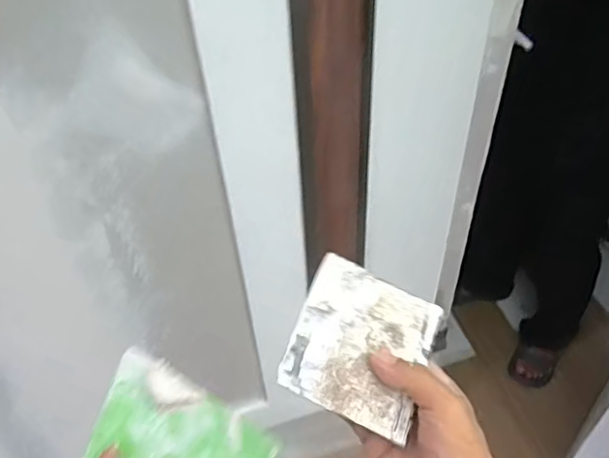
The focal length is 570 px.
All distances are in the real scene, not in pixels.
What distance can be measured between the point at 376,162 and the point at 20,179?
46.0cm

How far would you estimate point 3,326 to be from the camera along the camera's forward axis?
2.787 feet

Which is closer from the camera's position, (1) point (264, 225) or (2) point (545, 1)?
(1) point (264, 225)

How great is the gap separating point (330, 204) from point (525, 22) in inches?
23.11

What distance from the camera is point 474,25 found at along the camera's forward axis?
720 millimetres

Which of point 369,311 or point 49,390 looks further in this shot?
point 49,390

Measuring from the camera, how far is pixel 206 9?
1.948ft

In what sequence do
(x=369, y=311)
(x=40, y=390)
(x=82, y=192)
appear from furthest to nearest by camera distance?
(x=40, y=390) → (x=82, y=192) → (x=369, y=311)

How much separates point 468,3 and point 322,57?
0.191m

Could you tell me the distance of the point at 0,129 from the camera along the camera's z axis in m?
0.614

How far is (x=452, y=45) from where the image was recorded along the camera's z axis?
28.76 inches

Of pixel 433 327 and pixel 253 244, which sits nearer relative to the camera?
pixel 433 327

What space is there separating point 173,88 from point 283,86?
0.130 metres

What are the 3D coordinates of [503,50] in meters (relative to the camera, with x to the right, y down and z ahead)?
(0.263, -0.236, 0.762)

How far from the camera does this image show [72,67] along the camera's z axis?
1.954 feet

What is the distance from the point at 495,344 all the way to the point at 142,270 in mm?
1185

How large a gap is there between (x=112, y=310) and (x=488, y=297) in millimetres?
1247

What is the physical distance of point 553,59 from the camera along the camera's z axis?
1.114 metres

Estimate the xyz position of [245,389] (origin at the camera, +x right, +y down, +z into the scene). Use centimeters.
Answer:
(-11.7, 31.5, 113.1)

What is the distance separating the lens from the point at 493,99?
0.816 metres

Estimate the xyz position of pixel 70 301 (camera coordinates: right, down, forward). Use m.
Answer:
(-0.346, 0.107, 0.848)

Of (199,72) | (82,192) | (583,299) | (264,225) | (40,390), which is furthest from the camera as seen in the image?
(583,299)

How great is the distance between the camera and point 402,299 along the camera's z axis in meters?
0.443
